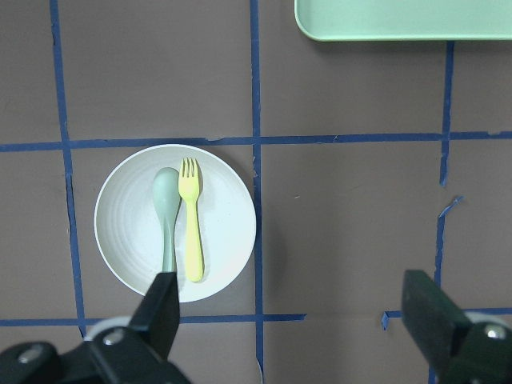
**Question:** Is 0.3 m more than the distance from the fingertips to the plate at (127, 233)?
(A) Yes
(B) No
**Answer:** B

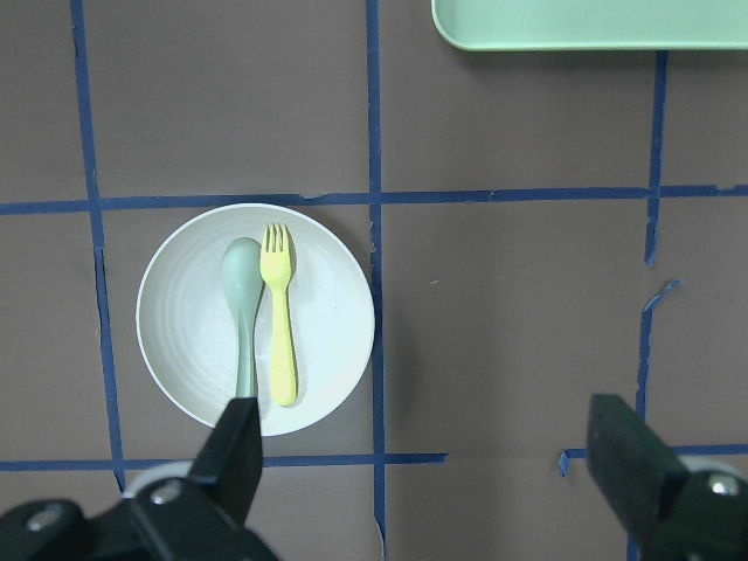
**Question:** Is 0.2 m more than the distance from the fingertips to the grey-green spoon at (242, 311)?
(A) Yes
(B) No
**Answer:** B

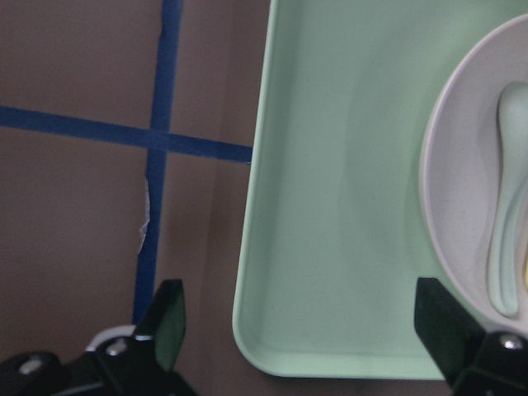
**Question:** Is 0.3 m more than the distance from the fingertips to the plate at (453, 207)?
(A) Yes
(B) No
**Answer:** A

